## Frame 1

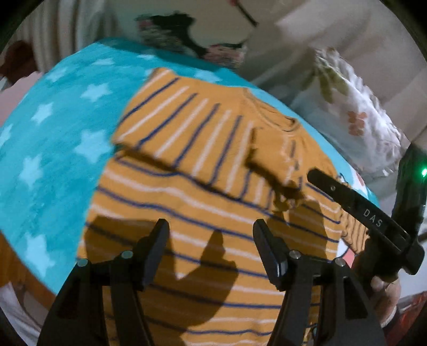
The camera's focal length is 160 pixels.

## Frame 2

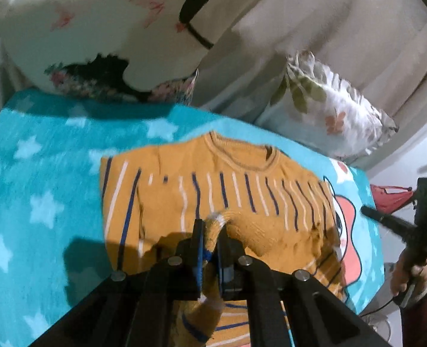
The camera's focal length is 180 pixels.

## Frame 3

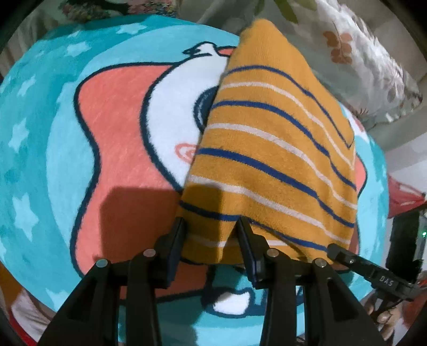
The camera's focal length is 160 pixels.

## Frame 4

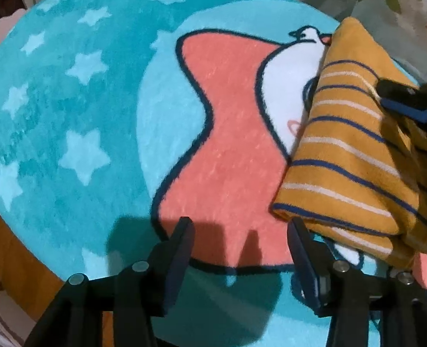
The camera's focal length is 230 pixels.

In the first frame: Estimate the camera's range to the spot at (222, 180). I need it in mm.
approximately 185 mm
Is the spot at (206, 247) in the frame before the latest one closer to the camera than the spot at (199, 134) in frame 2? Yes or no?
yes
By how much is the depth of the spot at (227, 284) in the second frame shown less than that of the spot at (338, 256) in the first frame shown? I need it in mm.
173 mm
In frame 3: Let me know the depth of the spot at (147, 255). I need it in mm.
approximately 70 mm
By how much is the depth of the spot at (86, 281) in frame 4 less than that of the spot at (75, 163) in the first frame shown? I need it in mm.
82 mm
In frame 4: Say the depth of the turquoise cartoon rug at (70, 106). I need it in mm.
approximately 200 mm
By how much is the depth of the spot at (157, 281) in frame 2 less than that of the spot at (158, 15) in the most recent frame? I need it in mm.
190 mm
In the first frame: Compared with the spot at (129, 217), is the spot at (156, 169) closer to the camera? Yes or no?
no
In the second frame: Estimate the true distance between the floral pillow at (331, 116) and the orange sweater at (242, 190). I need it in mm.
approximately 272 mm
